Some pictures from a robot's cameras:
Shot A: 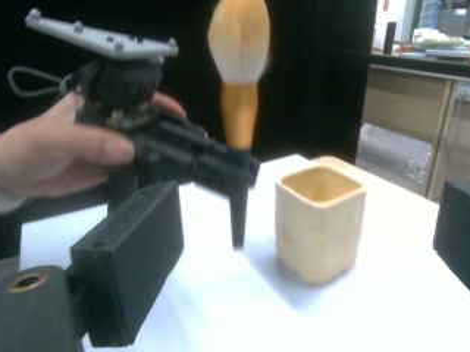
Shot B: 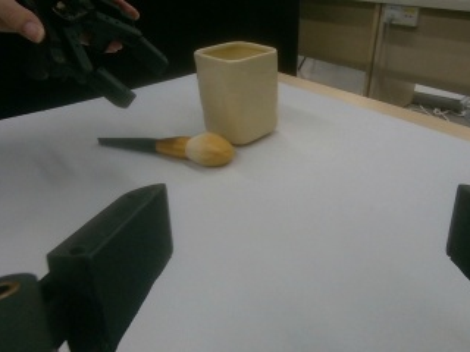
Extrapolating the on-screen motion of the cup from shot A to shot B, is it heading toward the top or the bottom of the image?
the top
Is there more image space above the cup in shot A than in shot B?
yes
